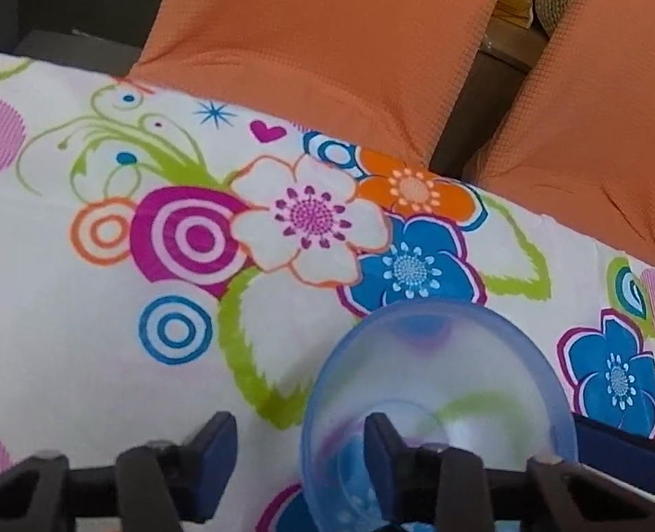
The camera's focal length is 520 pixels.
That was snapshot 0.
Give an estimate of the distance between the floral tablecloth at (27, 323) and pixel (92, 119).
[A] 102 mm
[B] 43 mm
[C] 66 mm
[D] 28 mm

A

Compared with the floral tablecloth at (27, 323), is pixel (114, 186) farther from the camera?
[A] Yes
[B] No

A

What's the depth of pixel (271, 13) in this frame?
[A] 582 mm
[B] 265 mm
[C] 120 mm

A

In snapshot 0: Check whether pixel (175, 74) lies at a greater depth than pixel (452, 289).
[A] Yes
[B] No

A

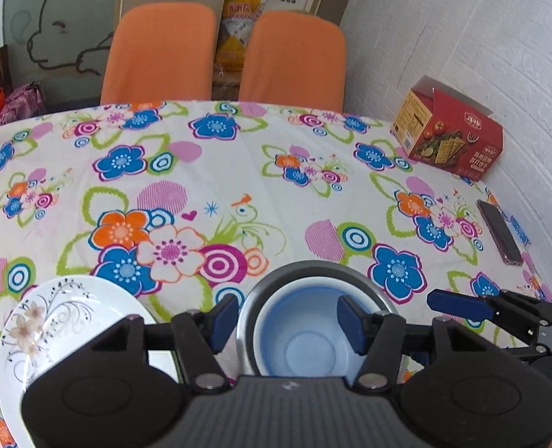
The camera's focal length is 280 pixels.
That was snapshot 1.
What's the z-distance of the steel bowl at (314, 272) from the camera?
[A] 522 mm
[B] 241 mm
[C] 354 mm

B

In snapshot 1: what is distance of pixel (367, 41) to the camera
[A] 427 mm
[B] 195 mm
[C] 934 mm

C

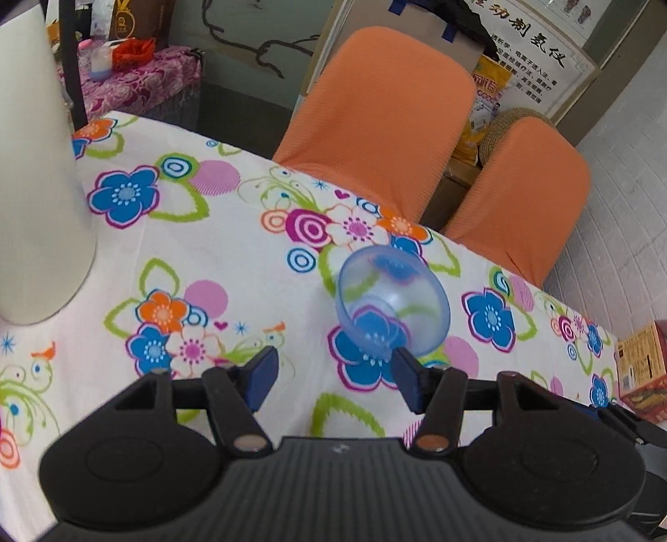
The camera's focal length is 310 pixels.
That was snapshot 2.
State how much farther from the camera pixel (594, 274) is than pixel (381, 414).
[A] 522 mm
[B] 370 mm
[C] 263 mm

A

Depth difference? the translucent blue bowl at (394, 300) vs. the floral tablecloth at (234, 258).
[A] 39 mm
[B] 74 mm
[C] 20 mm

A

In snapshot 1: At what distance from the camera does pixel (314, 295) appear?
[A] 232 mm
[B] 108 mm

A

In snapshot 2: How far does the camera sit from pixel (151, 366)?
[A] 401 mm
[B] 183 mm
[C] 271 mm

B

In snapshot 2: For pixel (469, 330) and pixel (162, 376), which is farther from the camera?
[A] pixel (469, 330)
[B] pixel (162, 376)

A

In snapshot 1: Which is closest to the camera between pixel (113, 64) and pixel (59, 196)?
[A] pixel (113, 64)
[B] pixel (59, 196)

B

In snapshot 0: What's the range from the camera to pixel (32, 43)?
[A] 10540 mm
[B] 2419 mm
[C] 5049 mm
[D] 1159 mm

D

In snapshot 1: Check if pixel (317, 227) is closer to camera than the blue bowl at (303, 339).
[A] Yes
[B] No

B

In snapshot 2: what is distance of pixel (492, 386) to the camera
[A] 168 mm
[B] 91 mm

B

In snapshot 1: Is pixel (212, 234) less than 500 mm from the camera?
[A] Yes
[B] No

A

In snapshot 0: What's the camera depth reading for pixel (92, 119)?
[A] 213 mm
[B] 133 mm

A

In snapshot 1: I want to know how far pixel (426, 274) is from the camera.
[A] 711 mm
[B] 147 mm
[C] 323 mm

C

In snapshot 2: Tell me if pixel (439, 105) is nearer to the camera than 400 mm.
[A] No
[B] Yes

A

